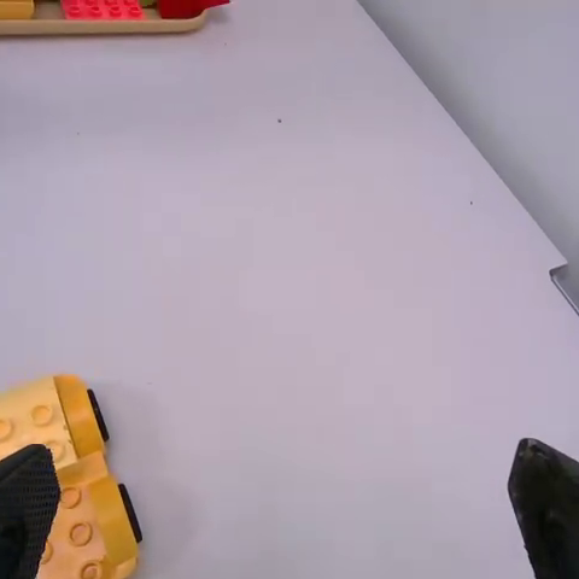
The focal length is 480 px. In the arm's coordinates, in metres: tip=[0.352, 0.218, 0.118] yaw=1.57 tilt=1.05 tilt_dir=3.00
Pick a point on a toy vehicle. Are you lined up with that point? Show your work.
Toy vehicle: at (79, 495)
Going straight down, the gripper lands at: (203, 544)
Error right in the picture ≈ -0.056 m
Error up in the picture ≈ 0.015 m
Picture right, in the arm's axes = (cos(yaw), sin(yaw)) = (cos(1.57), sin(1.57)) = (0.001, 1.000)
Picture up, in the arm's axes = (-sin(yaw), cos(yaw)) = (-1.000, 0.001)
Move = error right * picture right + error up * picture up = -0.056 * (0.001, 1.000) + 0.015 * (-1.000, 0.001) = (-0.015, -0.056) m
New position = tip + move = (0.352, 0.218) + (-0.015, -0.056) = (0.337, 0.162) m
Length of the move = sqrt((-0.015)^2 + (-0.056)^2) = 0.058 m
Lined up (within 0.02 m)? 0.058 >= 0.02, so no
